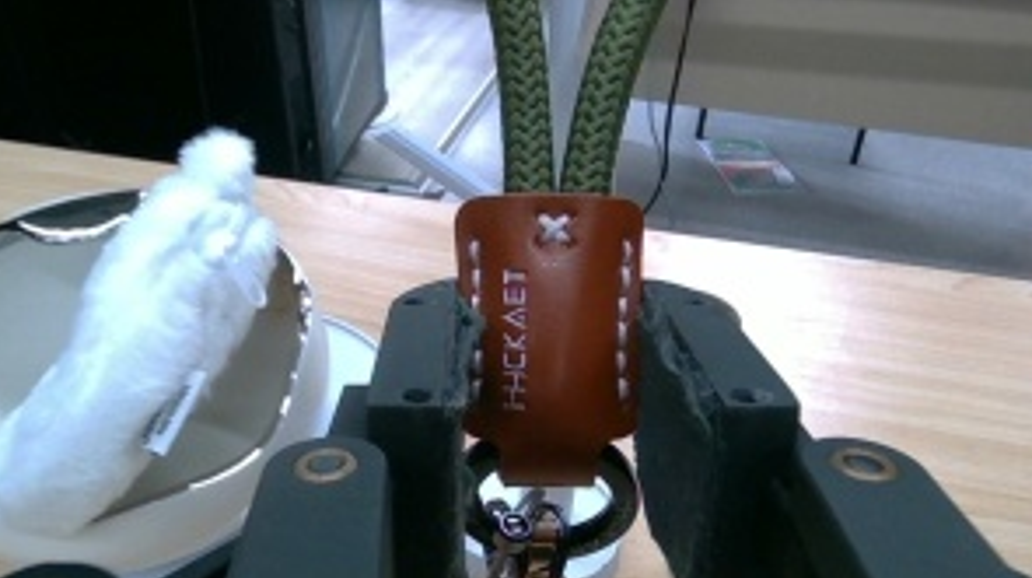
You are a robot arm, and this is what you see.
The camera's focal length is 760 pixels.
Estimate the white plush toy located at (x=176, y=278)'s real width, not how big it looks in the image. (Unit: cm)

3.6cm

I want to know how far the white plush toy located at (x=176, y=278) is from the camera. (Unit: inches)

8.0in

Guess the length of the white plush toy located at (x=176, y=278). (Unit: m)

0.118m

